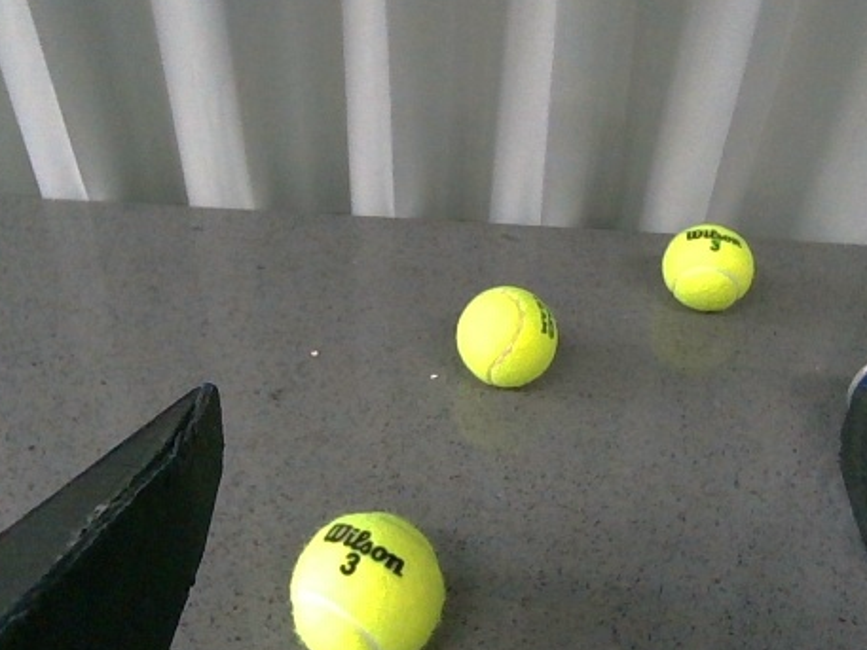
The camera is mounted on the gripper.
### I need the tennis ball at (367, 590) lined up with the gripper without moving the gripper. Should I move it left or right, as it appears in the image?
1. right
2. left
1

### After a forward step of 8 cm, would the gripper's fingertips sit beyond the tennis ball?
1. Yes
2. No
2

